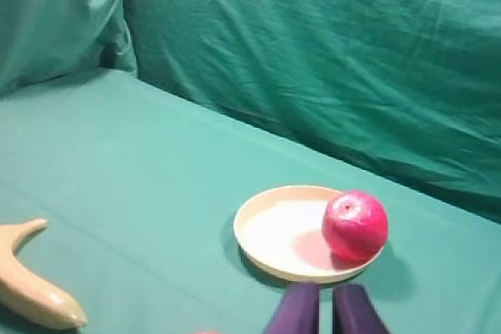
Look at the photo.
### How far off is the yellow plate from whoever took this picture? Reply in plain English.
It's 0.729 metres away.

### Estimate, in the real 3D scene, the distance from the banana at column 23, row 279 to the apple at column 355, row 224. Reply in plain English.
Roughly 0.341 metres in a straight line.

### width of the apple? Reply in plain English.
0.076 metres or so.

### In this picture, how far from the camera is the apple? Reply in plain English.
0.661 metres from the camera.

